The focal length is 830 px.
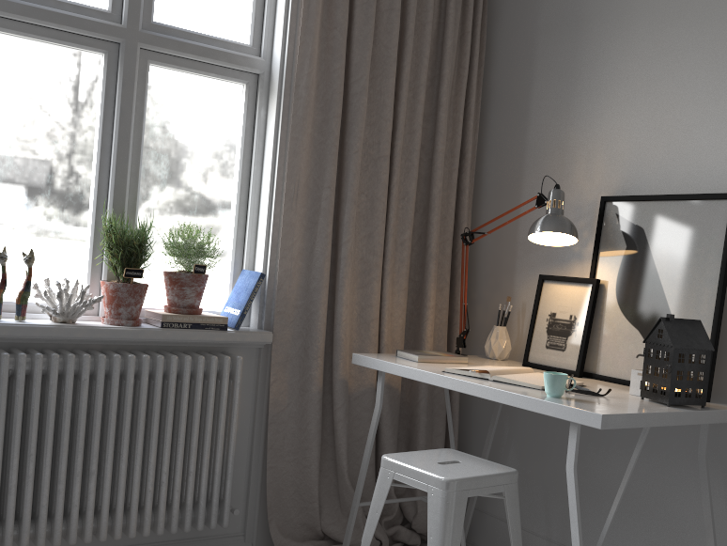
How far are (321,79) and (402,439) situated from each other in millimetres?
1413

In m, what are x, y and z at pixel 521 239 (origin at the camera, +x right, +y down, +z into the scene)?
(0.61, -0.13, 3.22)

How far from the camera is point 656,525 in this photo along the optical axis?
8.68ft

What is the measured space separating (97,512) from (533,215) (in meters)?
1.87

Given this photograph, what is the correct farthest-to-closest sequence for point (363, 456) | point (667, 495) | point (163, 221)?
point (363, 456) → point (163, 221) → point (667, 495)

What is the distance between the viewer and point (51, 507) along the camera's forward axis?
2.58 meters

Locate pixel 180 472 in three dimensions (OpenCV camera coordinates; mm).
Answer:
(-606, 661, 2738)

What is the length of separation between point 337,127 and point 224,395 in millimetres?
1029

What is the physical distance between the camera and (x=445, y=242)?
10.9 feet

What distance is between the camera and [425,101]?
3.31 metres

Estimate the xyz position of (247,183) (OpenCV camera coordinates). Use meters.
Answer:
(-0.43, -0.33, 3.07)

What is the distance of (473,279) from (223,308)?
104cm

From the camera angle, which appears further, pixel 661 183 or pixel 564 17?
pixel 564 17

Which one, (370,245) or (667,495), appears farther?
(370,245)

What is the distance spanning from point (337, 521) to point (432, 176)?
1358 mm

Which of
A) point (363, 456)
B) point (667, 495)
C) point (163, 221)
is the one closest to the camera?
point (667, 495)

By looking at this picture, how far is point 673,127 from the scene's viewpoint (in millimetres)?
2701

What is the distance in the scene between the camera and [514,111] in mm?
3304

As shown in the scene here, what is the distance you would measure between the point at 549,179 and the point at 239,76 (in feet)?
3.94

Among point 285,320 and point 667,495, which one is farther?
point 285,320

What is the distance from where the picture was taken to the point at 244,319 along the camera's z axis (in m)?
3.06

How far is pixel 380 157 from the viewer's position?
3118 millimetres

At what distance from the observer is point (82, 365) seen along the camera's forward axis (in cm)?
254
